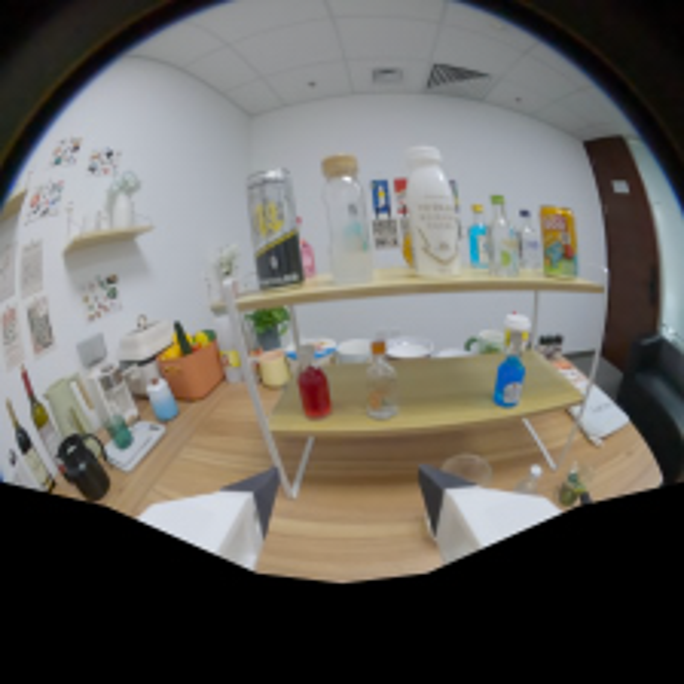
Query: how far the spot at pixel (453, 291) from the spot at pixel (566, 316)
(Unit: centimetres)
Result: Best guess: 266 centimeters.
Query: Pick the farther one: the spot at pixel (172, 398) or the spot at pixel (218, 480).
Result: That would be the spot at pixel (172, 398).
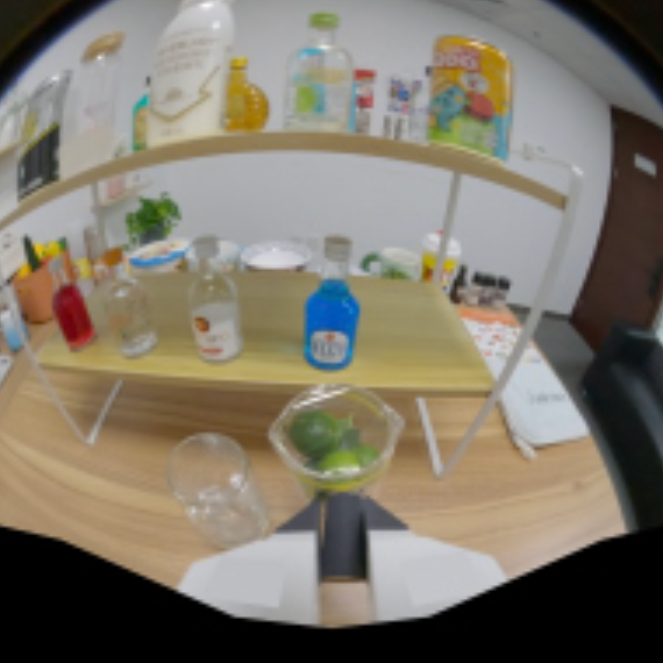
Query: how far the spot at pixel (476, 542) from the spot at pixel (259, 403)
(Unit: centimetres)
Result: Best guess: 33 centimeters.
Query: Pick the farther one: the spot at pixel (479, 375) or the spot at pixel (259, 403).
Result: That would be the spot at pixel (259, 403).
